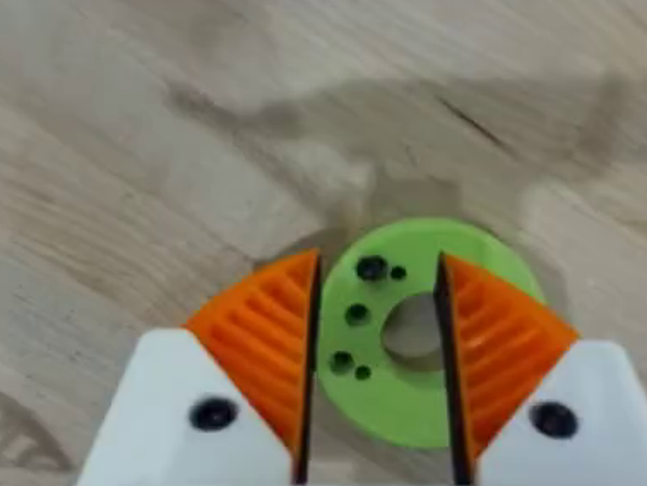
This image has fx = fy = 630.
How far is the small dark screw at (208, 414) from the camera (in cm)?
14.7
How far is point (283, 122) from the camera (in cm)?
24.3
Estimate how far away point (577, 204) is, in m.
0.25
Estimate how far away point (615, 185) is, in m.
0.25
